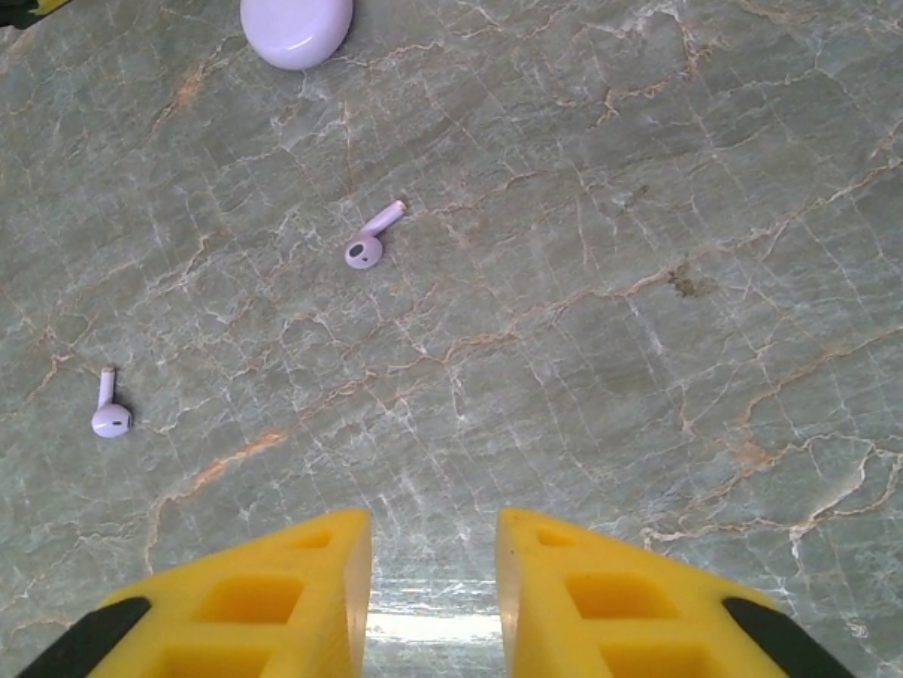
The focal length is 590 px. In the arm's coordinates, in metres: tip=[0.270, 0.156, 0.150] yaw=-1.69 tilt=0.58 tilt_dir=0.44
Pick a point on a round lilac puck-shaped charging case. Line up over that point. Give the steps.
Round lilac puck-shaped charging case: pixel (297, 9)
Going straight down, the gripper lands at: (549, 419)
Error right in the picture ≈ -0.097 m
Error up in the picture ≈ 0.164 m
Picture right, in the arm's axes = (cos(yaw), sin(yaw)) = (cos(-1.69), sin(-1.69)) = (-0.119, -0.993)
Picture up, in the arm's axes = (-sin(yaw), cos(yaw)) = (0.993, -0.119)
Move = error right × picture right + error up × picture up = -0.097 × (-0.119, -0.993) + 0.164 × (0.993, -0.119) = (0.174, 0.077) m
New position = tip + move = (0.270, 0.156) + (0.174, 0.077) = (0.444, 0.233) m
Distance to move = √(0.174² + 0.077²) = 0.190 m
Lined up before moving (within 0.02 m)? 0.190 ≥ 0.02, so no
